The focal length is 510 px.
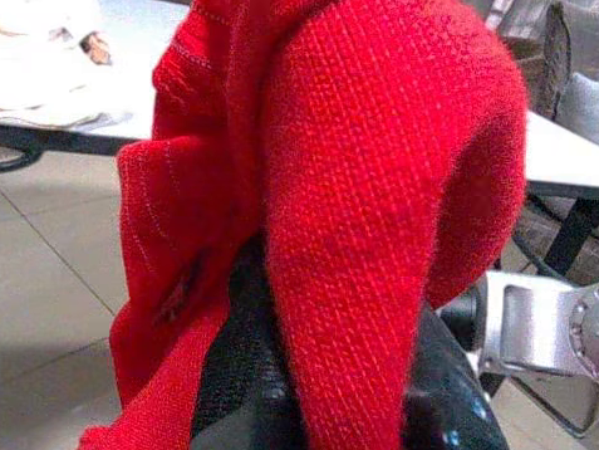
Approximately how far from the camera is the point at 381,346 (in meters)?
0.053

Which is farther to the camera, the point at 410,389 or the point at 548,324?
the point at 548,324

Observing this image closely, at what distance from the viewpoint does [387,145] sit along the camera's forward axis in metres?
0.053

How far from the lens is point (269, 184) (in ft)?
0.204

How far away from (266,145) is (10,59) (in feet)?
1.413

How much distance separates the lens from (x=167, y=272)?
12.1 cm

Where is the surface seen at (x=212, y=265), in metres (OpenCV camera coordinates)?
(-0.020, 0.010, 0.117)

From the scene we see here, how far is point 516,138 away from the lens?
0.216 ft

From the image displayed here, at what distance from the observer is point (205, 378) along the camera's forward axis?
66mm

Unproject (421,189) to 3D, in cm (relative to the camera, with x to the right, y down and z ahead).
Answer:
(1.3, -0.4, 5.3)

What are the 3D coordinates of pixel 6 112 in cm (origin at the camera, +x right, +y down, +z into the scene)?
(-21.1, -8.1, 34.9)

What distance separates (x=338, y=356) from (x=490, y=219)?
36 mm

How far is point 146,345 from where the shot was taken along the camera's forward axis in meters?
0.138

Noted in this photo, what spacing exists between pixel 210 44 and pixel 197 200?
3.2 centimetres

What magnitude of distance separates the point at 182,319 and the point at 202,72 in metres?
0.067

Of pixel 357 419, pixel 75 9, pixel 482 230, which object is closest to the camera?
pixel 357 419

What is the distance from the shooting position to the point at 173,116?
95 mm

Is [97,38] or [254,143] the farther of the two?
[97,38]

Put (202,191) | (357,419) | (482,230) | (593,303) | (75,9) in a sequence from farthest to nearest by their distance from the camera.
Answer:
1. (75,9)
2. (593,303)
3. (202,191)
4. (482,230)
5. (357,419)

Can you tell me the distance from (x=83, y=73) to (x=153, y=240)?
13.51 inches

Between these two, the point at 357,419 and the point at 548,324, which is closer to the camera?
the point at 357,419

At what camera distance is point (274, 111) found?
0.199 ft

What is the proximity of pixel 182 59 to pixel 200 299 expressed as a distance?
0.059 meters
